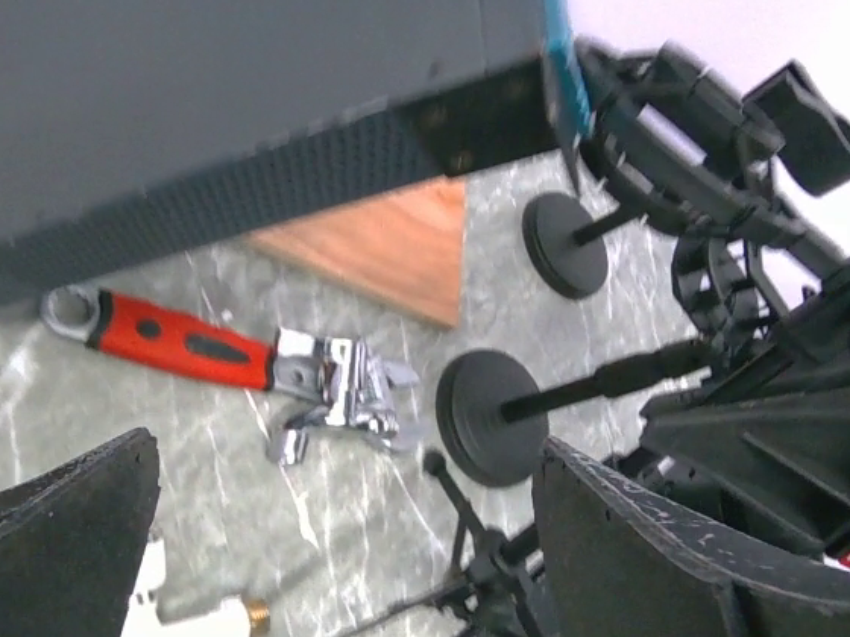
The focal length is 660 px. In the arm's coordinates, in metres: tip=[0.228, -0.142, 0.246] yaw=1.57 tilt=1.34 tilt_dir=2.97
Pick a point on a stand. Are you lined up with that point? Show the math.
Stand: at (492, 401)
Going straight down, the gripper lands at: (92, 548)
Error right in the image: about 0.266 m
Error up in the image: about 0.129 m
Image right, in the arm's axes = (cos(yaw), sin(yaw)) = (cos(1.57), sin(1.57)) = (0.001, 1.000)
Image up, in the arm's axes = (-sin(yaw), cos(yaw)) = (-1.000, 0.001)
Move = error right * image right + error up * image up = 0.266 * (0.001, 1.000) + 0.129 * (-1.000, 0.001) = (-0.129, 0.266) m
Goal = tip + move = (0.228, -0.142) + (-0.129, 0.266) = (0.099, 0.124) m
Length of the move = sqrt((-0.129)^2 + 0.266^2) = 0.296 m
Lined up (within 0.02 m)? 0.296 >= 0.02, so no
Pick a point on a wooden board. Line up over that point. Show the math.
Wooden board: at (380, 243)
Going straight down, the gripper lands at: (92, 548)
Error right in the image: about 0.161 m
Error up in the image: about 0.229 m
Image right, in the arm's axes = (cos(yaw), sin(yaw)) = (cos(1.57), sin(1.57)) = (0.001, 1.000)
Image up, in the arm's axes = (-sin(yaw), cos(yaw)) = (-1.000, 0.001)
Move = error right * image right + error up * image up = 0.161 * (0.001, 1.000) + 0.229 * (-1.000, 0.001) = (-0.229, 0.161) m
Goal = tip + move = (0.228, -0.142) + (-0.229, 0.161) = (-0.001, 0.019) m
Length of the move = sqrt((-0.229)^2 + 0.161^2) = 0.280 m
Already lined up (within 0.02 m)? 0.280 >= 0.02, so no
